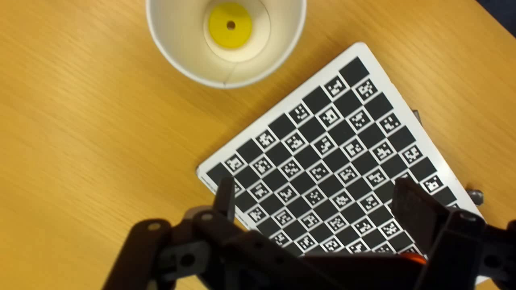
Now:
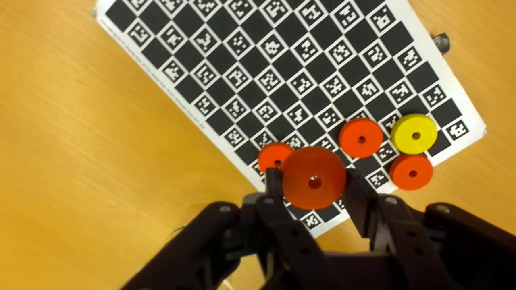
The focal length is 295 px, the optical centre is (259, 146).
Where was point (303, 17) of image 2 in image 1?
[369, 180]
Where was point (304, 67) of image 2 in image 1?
[366, 215]
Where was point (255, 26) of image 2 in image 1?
[329, 186]
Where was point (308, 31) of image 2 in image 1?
[372, 190]
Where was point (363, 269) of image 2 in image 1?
on the gripper
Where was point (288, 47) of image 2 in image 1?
[355, 201]
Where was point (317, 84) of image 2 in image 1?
[377, 227]
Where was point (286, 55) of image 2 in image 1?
[353, 206]
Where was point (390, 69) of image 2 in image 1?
hidden
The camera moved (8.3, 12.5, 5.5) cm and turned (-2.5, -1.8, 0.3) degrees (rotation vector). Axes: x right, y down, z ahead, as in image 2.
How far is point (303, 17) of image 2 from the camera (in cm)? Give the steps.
Same point in image 1: (369, 180)
Lens distortion: small
Corrected for the turn = (369, 180) rotated by (2.5, 1.8, -0.3) degrees = (379, 167)
Disparity in y = 167 - 17 = 150 px
Pixels from centre = 167 - 146 = 21 px
Depth = (focal length * move down - pixels from centre * move ahead) / disparity = (295 * 12.5 - 21 * 5.5) / 150 = (3687.5 - 115.5) / 150 = 3572 / 150 = 23.8 cm
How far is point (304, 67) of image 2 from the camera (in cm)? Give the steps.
Same point in image 1: (366, 215)
Lens distortion: small
Corrected for the turn = (366, 215) rotated by (2.5, 1.8, -0.3) degrees = (376, 202)
Disparity in y = 202 - 67 = 135 px
Pixels from centre = 202 - 146 = 56 px
Depth = (focal length * move down - pixels from centre * move ahead) / disparity = (295 * 12.5 - 56 * 5.5) / 135 = (3687.5 - 308) / 135 = 3379.5 / 135 = 25.0 cm
